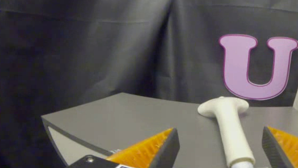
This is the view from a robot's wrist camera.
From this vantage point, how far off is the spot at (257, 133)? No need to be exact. 24 centimeters.
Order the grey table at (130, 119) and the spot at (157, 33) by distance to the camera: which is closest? The grey table at (130, 119).
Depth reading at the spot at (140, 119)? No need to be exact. 34 centimeters.
